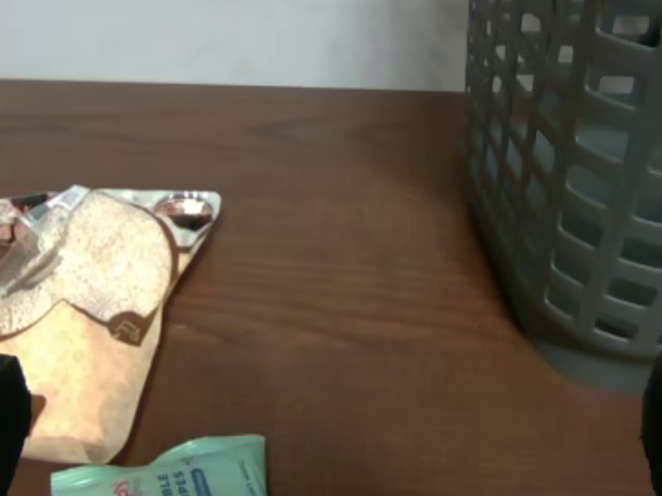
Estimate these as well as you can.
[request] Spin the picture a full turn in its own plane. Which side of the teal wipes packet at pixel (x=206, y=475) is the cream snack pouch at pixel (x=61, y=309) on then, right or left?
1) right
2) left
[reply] 2
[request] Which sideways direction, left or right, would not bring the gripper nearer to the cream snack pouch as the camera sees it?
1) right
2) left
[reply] 1
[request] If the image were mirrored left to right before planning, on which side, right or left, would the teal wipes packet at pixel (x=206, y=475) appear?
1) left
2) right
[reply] 2
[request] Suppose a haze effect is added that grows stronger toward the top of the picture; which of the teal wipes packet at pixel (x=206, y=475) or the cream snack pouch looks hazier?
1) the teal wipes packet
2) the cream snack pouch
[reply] 2
